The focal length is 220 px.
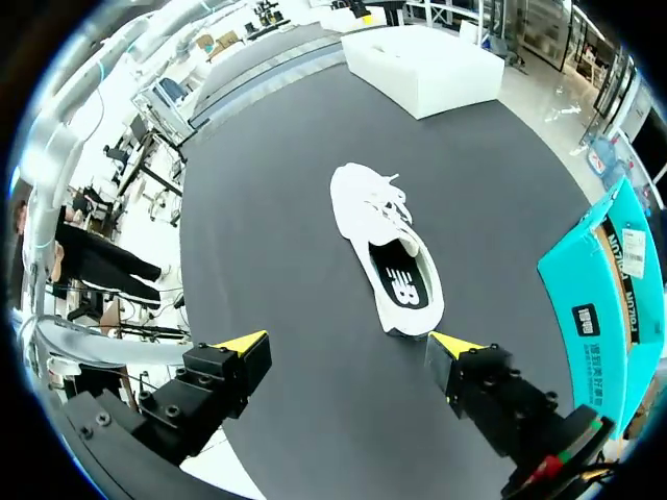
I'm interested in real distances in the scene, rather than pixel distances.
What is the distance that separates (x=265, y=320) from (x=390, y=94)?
58.8cm

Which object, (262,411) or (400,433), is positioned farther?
(262,411)

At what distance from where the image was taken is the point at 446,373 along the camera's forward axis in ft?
0.27

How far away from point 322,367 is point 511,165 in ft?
1.75

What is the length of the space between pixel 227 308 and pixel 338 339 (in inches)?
8.99

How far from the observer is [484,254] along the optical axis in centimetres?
30.8

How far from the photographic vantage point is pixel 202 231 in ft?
1.48

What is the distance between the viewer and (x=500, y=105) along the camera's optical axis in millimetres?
391

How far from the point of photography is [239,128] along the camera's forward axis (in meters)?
0.56

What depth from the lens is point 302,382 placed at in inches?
12.01

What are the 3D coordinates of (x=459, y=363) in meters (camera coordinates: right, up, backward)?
(0.045, -0.043, -0.073)

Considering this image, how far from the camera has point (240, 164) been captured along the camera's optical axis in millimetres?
492

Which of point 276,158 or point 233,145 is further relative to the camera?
point 233,145

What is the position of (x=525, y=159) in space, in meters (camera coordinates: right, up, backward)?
(0.397, 0.217, -0.335)

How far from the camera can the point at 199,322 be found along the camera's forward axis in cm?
37.8

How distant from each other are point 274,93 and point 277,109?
0.15m

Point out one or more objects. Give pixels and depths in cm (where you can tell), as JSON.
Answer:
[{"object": "dark insole", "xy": [403, 283], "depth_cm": 28.7}, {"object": "white sneaker", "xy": [389, 250]}, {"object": "laces", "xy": [385, 196]}]

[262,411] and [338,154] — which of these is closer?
[262,411]
